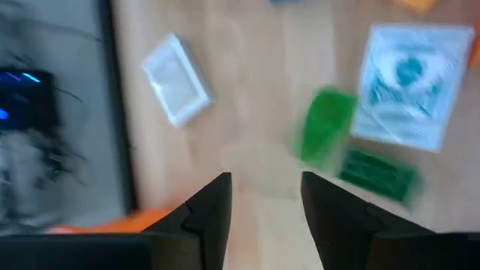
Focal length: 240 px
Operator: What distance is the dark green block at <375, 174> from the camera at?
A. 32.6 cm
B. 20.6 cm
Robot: B
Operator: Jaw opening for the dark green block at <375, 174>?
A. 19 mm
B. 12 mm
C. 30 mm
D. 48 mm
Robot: C
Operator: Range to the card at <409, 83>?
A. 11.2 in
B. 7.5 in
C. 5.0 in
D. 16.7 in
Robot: B
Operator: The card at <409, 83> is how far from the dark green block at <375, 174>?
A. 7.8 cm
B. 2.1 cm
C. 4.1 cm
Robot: A
